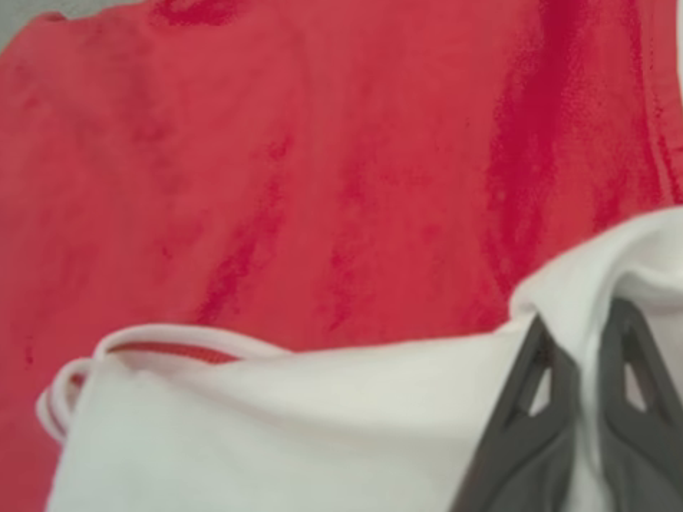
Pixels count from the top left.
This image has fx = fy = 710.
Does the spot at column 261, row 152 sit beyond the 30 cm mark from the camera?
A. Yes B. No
B
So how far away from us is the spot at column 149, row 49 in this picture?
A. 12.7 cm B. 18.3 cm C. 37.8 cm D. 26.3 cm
D
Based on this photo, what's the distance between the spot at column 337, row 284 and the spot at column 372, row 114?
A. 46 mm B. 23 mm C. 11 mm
A
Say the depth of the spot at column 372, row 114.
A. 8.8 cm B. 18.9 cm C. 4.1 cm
B
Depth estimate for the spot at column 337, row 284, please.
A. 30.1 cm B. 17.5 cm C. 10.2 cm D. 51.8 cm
B
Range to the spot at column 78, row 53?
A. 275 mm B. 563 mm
A
